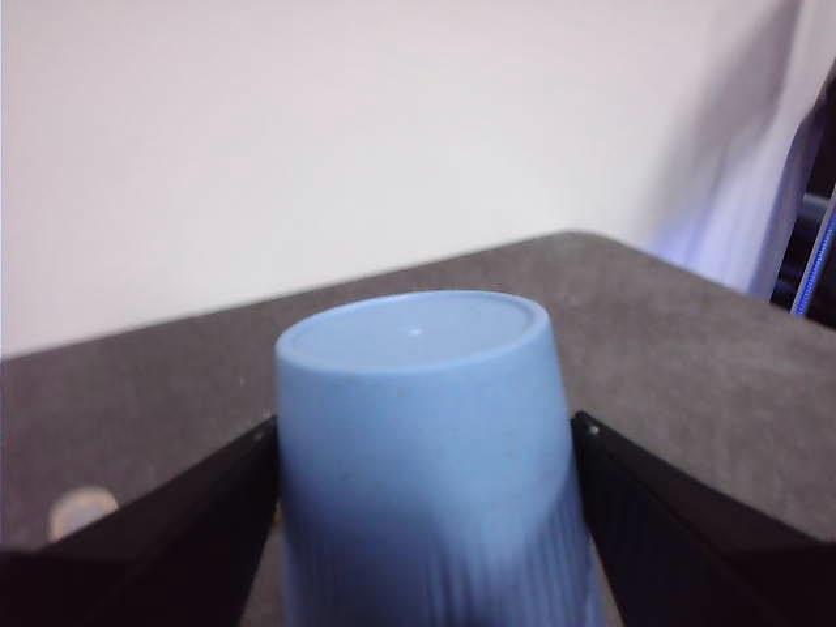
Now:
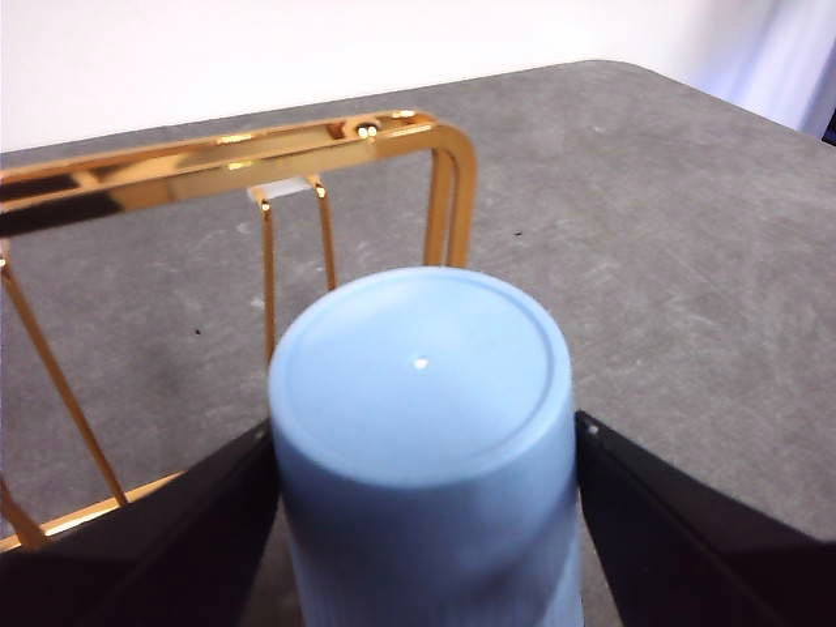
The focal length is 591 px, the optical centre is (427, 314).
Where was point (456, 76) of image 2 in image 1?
[446, 254]
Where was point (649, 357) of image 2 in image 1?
hidden
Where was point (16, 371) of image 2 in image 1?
hidden
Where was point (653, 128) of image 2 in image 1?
[623, 298]
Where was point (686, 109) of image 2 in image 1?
[649, 277]
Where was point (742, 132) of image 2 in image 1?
[701, 299]
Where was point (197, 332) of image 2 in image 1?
hidden
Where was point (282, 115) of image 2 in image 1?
[296, 299]
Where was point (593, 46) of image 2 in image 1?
[563, 221]
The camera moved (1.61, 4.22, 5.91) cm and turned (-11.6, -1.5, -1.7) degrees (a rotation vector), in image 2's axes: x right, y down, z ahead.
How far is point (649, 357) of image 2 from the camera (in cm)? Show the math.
Match in image 1: hidden, so can't triangulate
Depth ~ 34.8 cm
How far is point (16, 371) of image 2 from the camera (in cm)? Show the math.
Match in image 1: hidden, so can't triangulate
Depth ~ 30.6 cm
